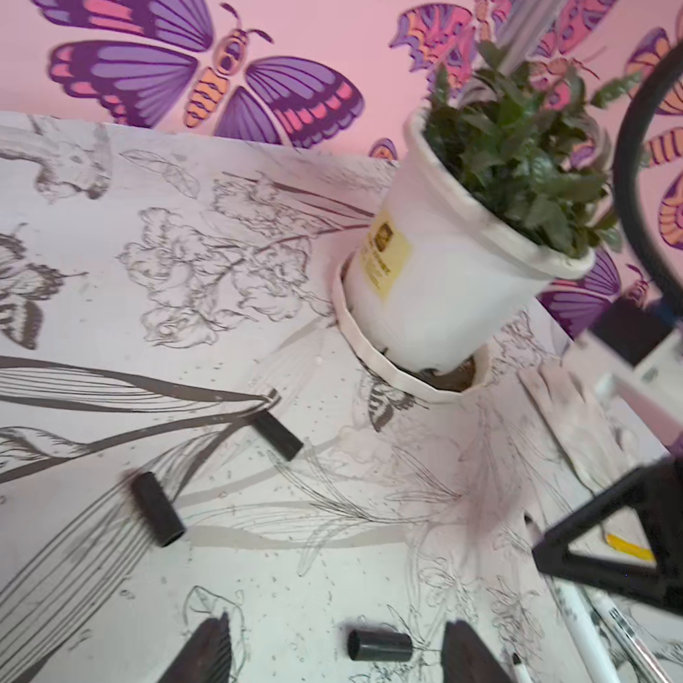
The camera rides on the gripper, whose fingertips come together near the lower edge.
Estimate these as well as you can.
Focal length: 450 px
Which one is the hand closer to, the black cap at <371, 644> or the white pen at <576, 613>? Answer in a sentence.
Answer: Closer one's the black cap.
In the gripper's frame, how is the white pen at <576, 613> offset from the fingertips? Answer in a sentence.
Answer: Using the gripper's own axes, the move from the fingertips to the white pen at <576, 613> is 17.5 cm right, 19.0 cm down and 15.6 cm forward.
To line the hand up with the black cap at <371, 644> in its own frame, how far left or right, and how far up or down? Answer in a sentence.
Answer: The in-plane displacement from the gripper axis to the black cap at <371, 644> amounts to 2.1 cm right and 12.6 cm down.
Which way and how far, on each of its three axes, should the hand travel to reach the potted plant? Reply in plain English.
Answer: 9.9 cm right, 5.0 cm up and 22.5 cm forward in the gripper frame.
